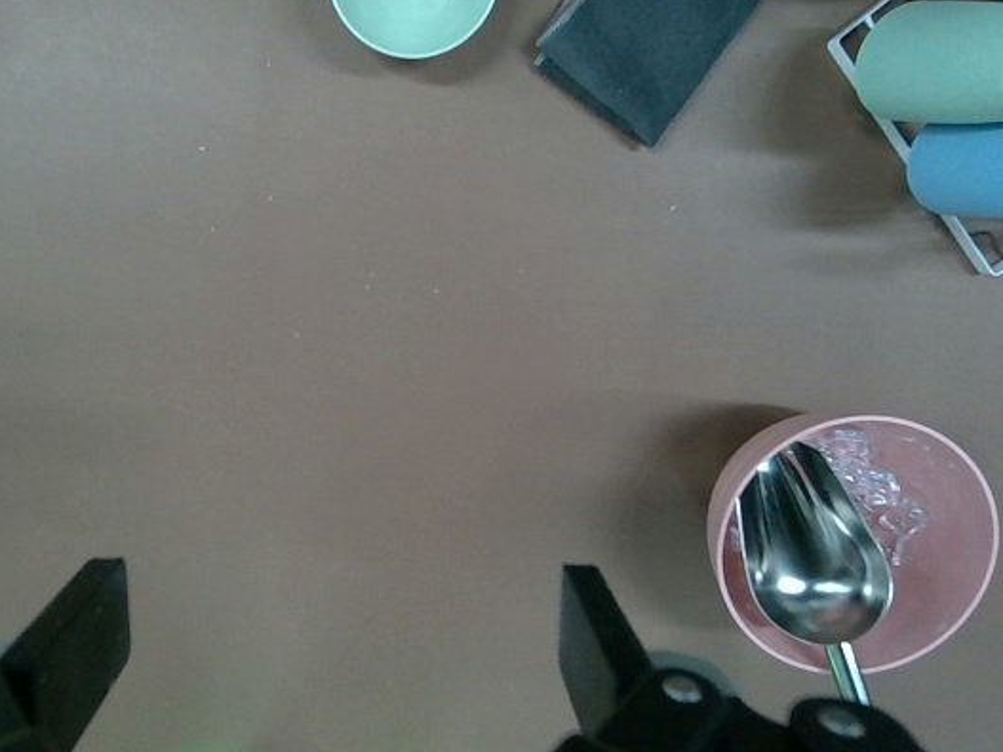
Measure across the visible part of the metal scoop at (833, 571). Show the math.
True span ~ 10.1 cm
Endpoints: (766, 612), (878, 545)
Span in pixels = sqrt((878 - 766)**2 + (612 - 545)**2) = 131 px
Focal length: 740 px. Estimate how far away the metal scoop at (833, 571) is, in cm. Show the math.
Depth = focal length * true span / span in pixels = 740 * 10.1 / 131 = 57.1 cm
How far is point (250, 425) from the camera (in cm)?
61.4
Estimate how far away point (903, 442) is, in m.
0.55
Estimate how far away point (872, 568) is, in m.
0.54
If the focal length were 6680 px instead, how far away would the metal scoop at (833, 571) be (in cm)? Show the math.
Depth = focal length * true span / span in pixels = 6680 * 10.1 / 131 = 515.0 cm
